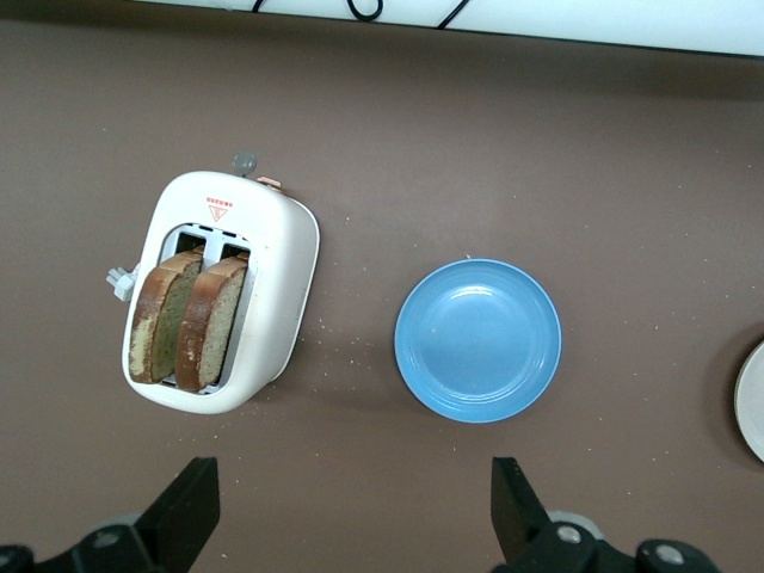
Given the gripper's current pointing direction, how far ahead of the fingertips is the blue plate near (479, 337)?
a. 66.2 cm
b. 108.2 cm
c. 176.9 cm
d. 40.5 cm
d. 40.5 cm
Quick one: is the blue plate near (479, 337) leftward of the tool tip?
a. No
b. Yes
a. No
